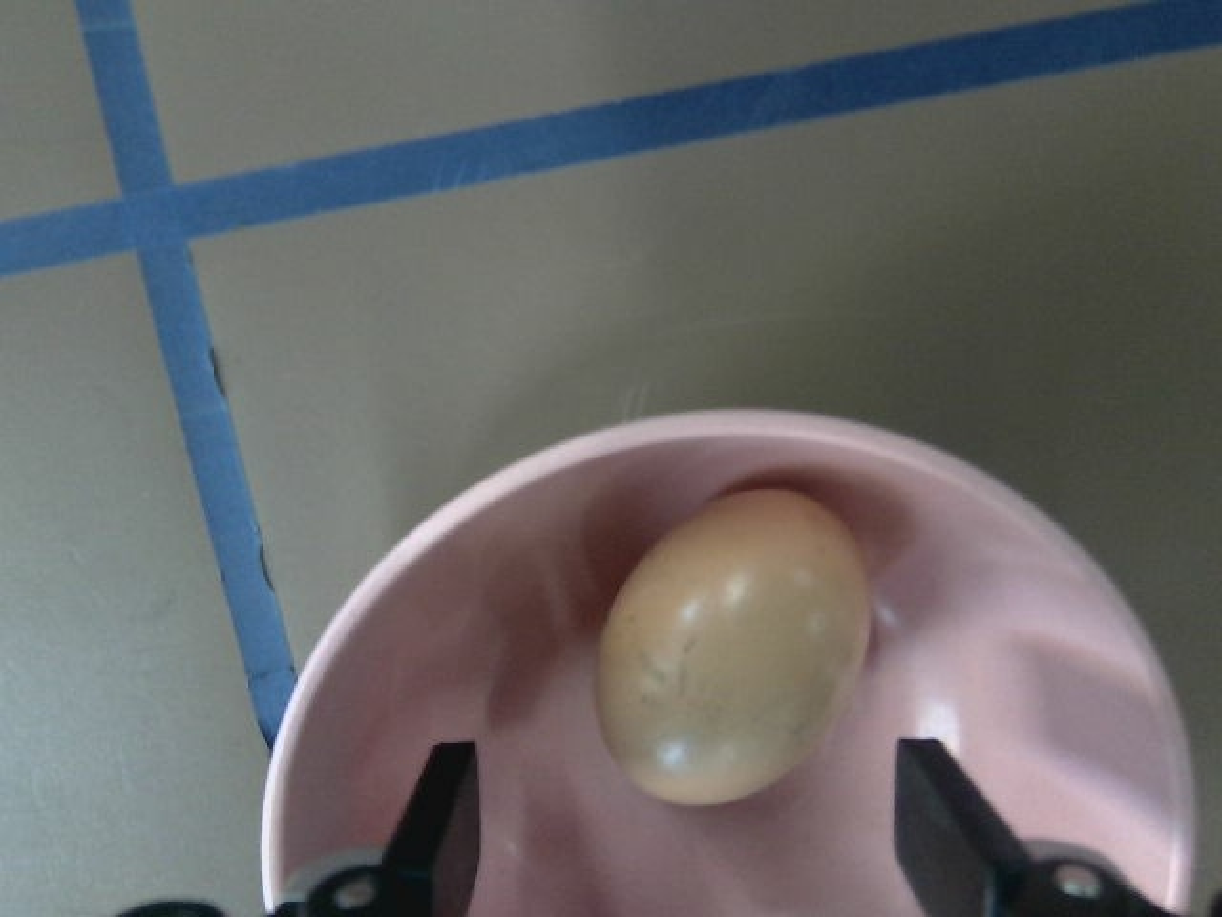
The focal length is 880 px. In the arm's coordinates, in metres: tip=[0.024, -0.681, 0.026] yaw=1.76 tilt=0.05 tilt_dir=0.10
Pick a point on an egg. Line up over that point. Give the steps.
Egg: pixel (736, 646)
Spot straight below the gripper: (684, 778)
Gap right in the picture: about 0.009 m
Gap up in the picture: about 0.029 m
Picture right, in the arm's axes = (cos(yaw), sin(yaw)) = (cos(1.76), sin(1.76)) = (-0.188, 0.982)
Picture up, in the arm's axes = (-sin(yaw), cos(yaw)) = (-0.982, -0.188)
Move = gap right * picture right + gap up * picture up = 0.009 * (-0.188, 0.982) + 0.029 * (-0.982, -0.188) = (-0.030, 0.003) m
Goal = tip + move = (0.024, -0.681) + (-0.030, 0.003) = (-0.006, -0.678) m
Length of the move = sqrt((-0.030)^2 + 0.003^2) = 0.030 m
Lined up before moving (within 0.02 m)? 0.030 >= 0.02, so no
